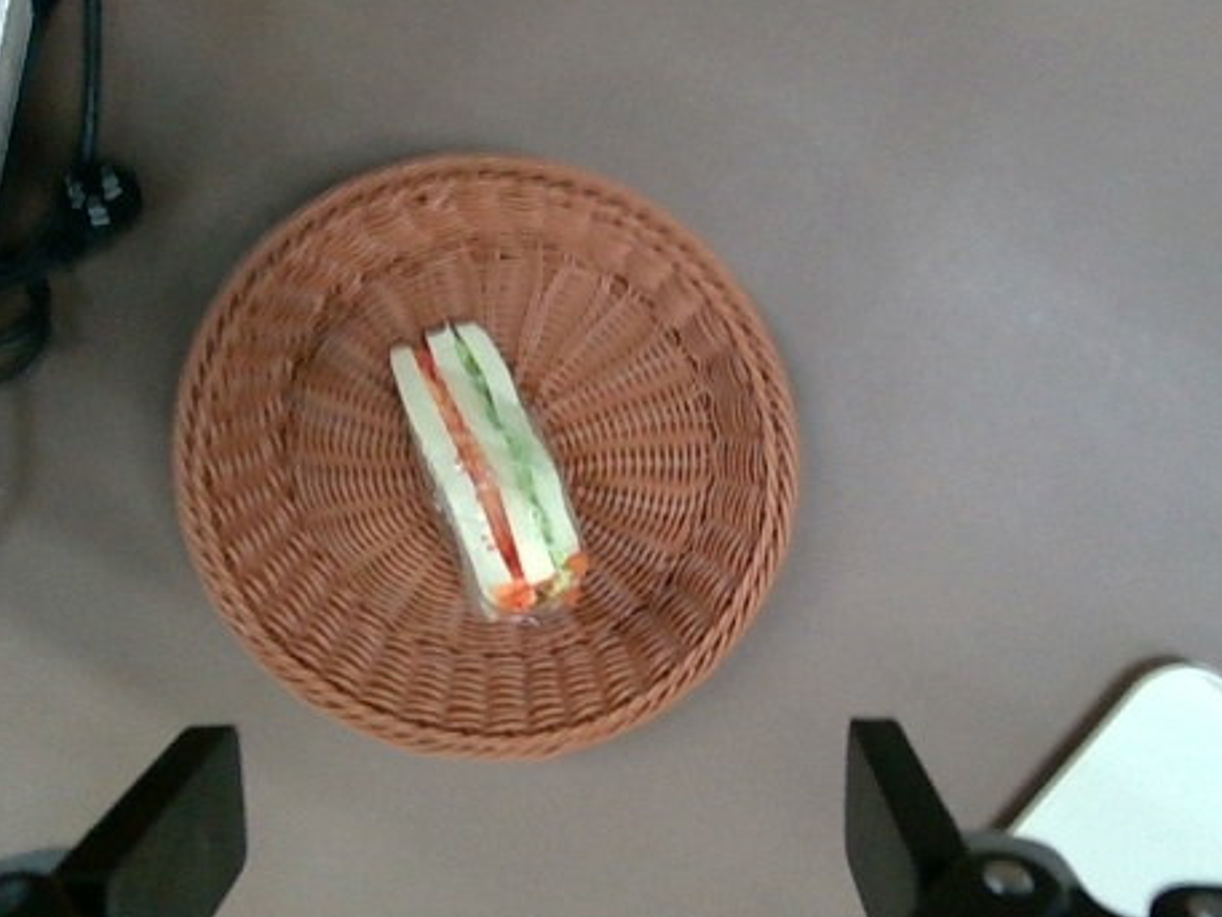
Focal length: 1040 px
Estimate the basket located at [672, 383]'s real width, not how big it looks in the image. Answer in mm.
291 mm
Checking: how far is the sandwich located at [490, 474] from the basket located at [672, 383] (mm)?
115 mm
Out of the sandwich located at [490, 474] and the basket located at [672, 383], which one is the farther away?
The basket
